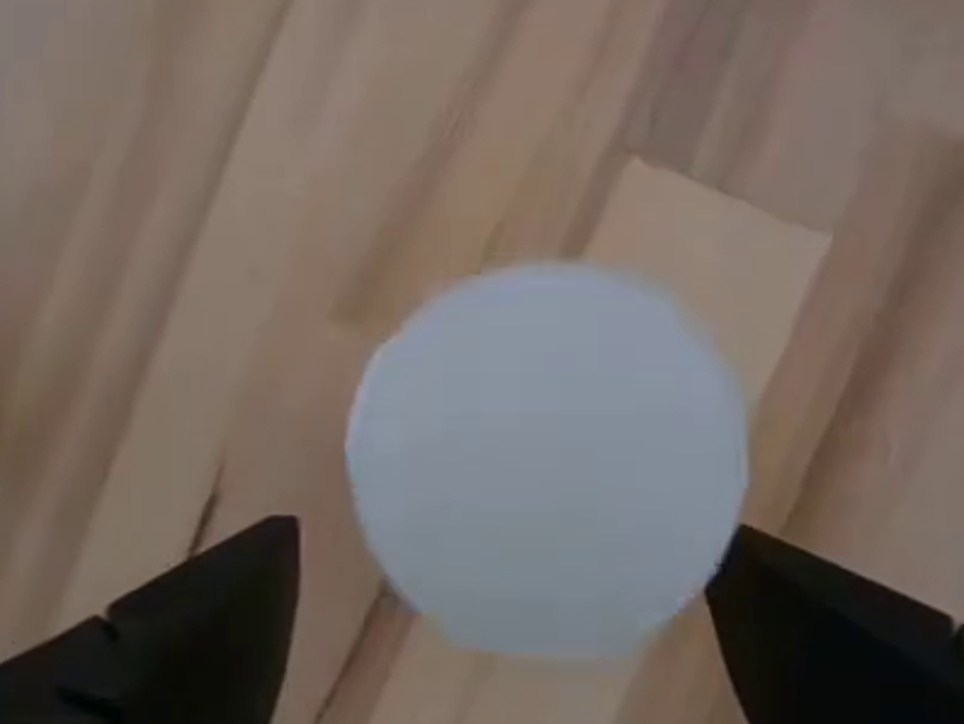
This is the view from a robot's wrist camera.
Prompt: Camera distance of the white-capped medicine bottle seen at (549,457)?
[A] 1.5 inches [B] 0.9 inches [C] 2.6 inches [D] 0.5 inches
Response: [C] 2.6 inches

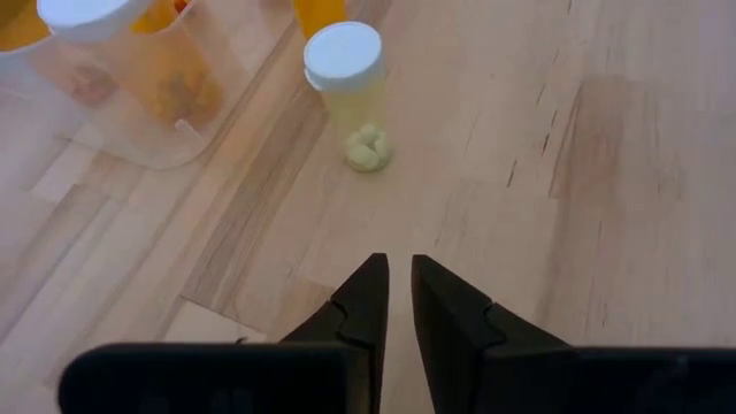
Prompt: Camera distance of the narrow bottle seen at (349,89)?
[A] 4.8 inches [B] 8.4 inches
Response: [A] 4.8 inches

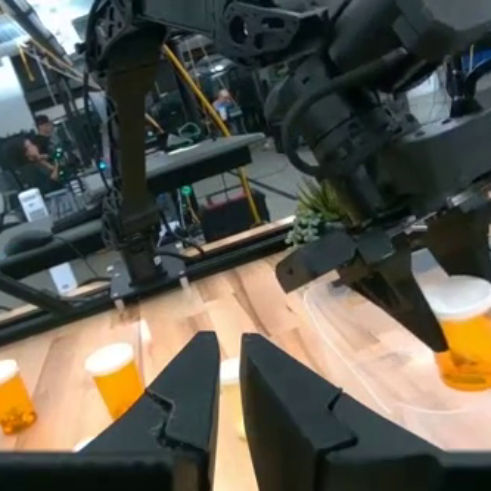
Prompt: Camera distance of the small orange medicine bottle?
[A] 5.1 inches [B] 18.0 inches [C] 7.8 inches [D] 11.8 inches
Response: [D] 11.8 inches

